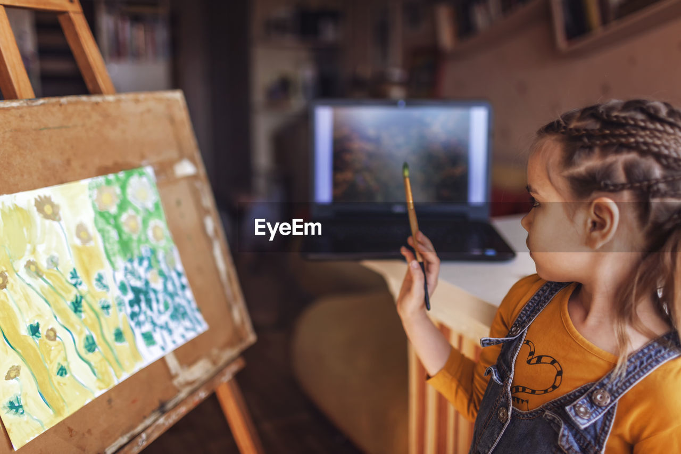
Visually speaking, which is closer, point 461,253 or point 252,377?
point 461,253

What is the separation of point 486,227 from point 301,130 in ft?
8.73

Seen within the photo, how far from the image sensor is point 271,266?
11.0 feet

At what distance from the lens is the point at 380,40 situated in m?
3.68

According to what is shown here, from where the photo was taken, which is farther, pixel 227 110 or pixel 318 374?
pixel 227 110

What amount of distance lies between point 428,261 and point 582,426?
28cm

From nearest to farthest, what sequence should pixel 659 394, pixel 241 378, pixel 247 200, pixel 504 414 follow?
pixel 659 394, pixel 504 414, pixel 241 378, pixel 247 200

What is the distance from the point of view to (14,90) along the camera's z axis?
68 centimetres

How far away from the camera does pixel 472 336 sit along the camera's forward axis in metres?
0.81

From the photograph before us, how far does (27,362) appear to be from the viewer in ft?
2.01

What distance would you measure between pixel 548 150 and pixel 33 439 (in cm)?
68

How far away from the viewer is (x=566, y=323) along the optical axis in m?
0.59

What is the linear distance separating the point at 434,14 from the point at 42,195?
2.70 metres

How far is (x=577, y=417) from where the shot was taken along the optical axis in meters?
0.54

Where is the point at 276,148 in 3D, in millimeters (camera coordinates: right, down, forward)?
(-526, -641, 4207)

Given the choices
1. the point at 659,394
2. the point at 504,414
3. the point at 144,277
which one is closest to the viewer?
the point at 659,394

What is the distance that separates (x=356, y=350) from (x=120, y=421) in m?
0.80

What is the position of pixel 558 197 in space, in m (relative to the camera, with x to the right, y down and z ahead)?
(0.24, -0.03, 0.56)

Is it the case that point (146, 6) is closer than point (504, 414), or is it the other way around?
point (504, 414)

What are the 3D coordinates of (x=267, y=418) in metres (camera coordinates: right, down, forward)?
(-0.24, 0.62, 1.67)

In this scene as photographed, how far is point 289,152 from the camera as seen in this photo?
393 cm

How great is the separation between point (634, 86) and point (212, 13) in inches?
125

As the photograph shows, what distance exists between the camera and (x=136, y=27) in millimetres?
3666
